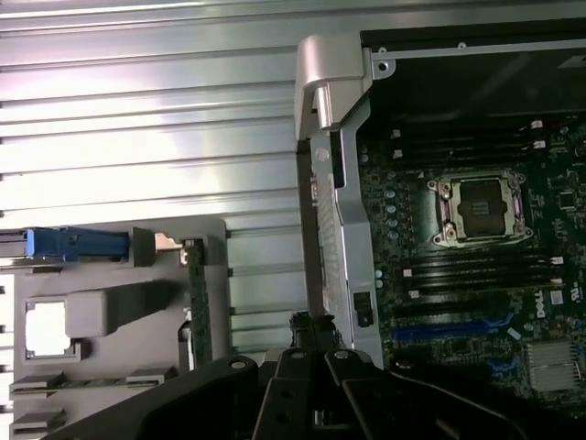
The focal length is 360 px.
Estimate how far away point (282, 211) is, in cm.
37.9
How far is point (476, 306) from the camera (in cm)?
35.3
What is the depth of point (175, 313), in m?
0.367
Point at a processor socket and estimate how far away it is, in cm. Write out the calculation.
Location: (479, 205)
Edge pixels: (438, 213), (522, 204)
Apparent size = √((522 - 438)² + (213 - 204)²) = 84 px
True size ≈ 8.7 cm
Distance from the camera = focal length · true size / apparent size = 360 · 8.7 / 84 = 37.3 cm
